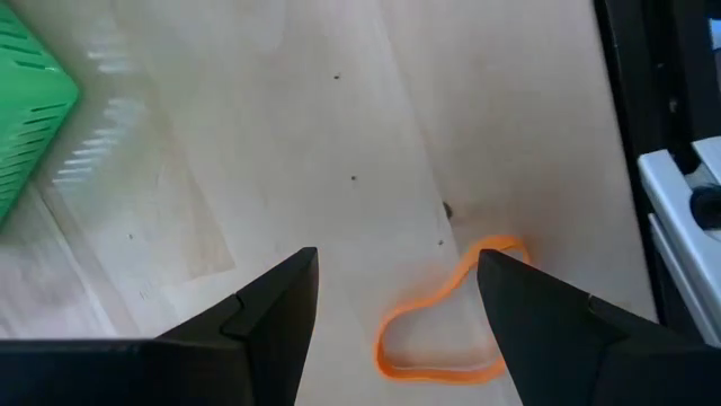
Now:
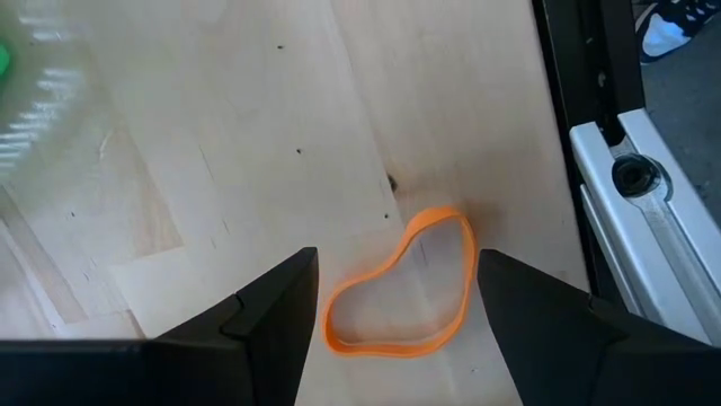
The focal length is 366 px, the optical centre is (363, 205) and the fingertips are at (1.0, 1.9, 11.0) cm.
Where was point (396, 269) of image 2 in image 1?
[452, 297]
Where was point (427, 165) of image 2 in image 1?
[485, 193]
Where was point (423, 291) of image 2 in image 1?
[477, 319]
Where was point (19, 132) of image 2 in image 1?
[83, 158]
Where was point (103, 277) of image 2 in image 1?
[158, 297]
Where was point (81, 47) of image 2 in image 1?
[143, 82]
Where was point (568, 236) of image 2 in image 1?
[634, 265]
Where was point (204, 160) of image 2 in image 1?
[258, 188]
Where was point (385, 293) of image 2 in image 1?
[440, 320]
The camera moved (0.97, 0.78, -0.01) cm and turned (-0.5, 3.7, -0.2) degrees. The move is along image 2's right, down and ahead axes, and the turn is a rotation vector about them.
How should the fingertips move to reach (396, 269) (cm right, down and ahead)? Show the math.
Same point in image 1: (452, 297)
Lens distortion: small
With the camera's turn undone = (452, 297) rotated by (0.5, -3.7, 0.2) degrees = (427, 293)
Disparity in x = 427 − 396 = 31 px
Pixels from centre = 427 − 363 = 64 px
Depth = (focal length × move right − pixels from centre × move ahead) / disparity = (366 × 0.97 − 64 × (-0.01)) / 31 = (355.02 − (-0.64)) / 31 = 355.66 / 31 = 11.5 cm
Right of the camera = (x − centre x) × depth / focal length = (396 − 363) × 11.5 / 366 = 1.0 cm
Down from the camera = (y − centre y) × depth / focal length = (269 − 205) × 11.5 / 366 = 2.0 cm
From the fingertips = (right, down, depth) − fingertips = (1.0, 2.0, 11.5) − (1.0, 1.9, 11.0) = (0.0, 0.1, 0.5) cm
Between the fingers? yes
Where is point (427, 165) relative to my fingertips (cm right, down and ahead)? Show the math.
Same point in image 1: (485, 193)
Lens distortion: small
With the camera's turn undone = (485, 193) rotated by (0.5, -3.7, 0.2) degrees = (459, 190)
Disparity in x = 459 − 427 = 32 px
Pixels from centre = 459 − 363 = 96 px
Depth = (focal length × move right − pixels from centre × move ahead) / disparity = (366 × 0.97 − 96 × (-0.01)) / 32 = (355.02 − (-0.96)) / 32 = 355.98 / 32 = 11.1 cm
Right of the camera = (x − centre x) × depth / focal length = (427 − 363) × 11.1 / 366 = 1.9 cm
Down from the camera = (y − centre y) × depth / focal length = (165 − 205) × 11.1 / 366 = -1.2 cm
From the fingertips = (right, down, depth) − fingertips = (1.9, -1.2, 11.1) − (1.0, 1.9, 11.0) = (0.9, -3.1, 0.1) cm
Between the fingers? no
